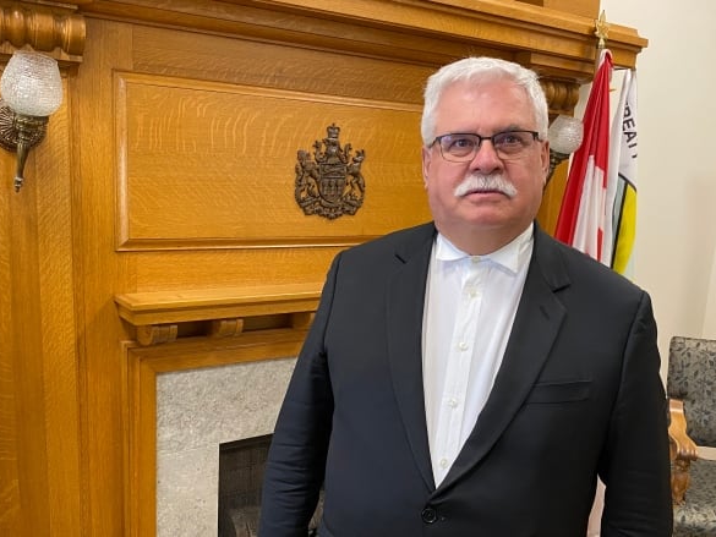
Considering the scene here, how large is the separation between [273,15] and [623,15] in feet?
5.58

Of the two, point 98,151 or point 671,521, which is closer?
point 671,521

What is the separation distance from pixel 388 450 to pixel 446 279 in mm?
311

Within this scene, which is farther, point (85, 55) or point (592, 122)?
point (592, 122)

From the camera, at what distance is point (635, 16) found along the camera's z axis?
2.73 metres

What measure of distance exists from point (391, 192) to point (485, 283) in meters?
1.12

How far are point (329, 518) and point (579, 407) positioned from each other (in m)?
0.49

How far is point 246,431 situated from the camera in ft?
6.66

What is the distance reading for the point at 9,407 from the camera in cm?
159

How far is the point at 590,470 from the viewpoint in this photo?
1054 millimetres

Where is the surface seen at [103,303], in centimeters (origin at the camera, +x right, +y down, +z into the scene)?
(-68, 9, 170)

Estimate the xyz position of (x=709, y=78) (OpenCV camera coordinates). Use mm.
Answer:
(1689, -912, 3048)

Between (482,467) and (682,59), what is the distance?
8.69 feet

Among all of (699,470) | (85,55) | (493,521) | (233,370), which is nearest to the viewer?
(493,521)

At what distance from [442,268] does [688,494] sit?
161 cm

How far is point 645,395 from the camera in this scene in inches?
40.5

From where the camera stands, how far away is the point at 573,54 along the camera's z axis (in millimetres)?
2213

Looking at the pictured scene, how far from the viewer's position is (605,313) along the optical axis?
1.04 m

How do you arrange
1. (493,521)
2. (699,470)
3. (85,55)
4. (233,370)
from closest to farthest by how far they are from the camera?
1. (493,521)
2. (85,55)
3. (233,370)
4. (699,470)

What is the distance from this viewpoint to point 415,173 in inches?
87.6

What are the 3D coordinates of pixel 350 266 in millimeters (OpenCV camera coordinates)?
(-14, -5, 1216)

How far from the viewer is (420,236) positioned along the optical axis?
1186mm

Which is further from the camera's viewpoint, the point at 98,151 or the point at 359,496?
the point at 98,151
